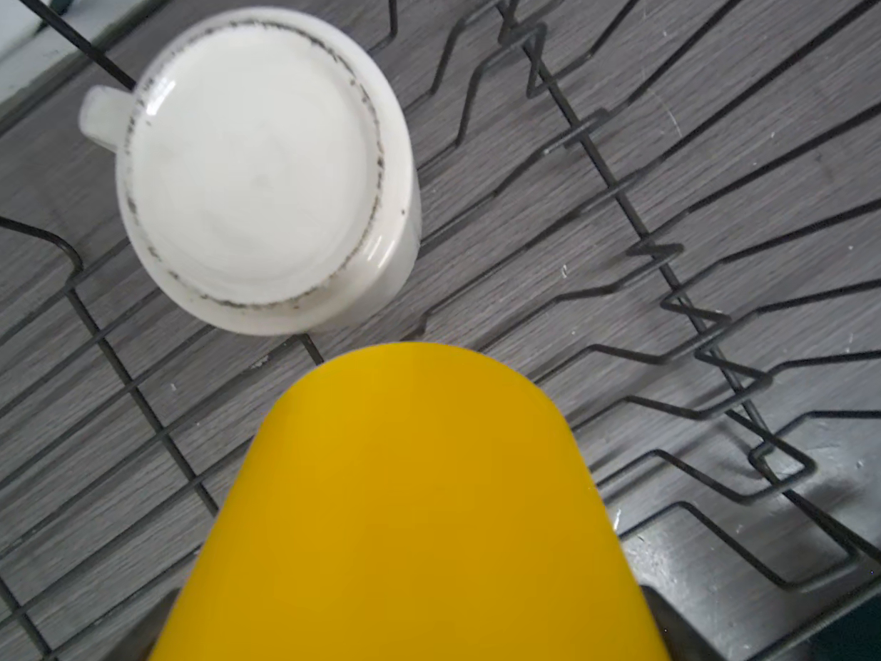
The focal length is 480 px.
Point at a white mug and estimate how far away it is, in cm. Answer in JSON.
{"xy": [257, 138], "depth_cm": 12.2}
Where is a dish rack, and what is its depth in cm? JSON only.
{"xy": [490, 55], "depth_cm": 22.3}
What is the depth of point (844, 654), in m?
0.217
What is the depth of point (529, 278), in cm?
22.6
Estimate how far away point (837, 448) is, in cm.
22.6
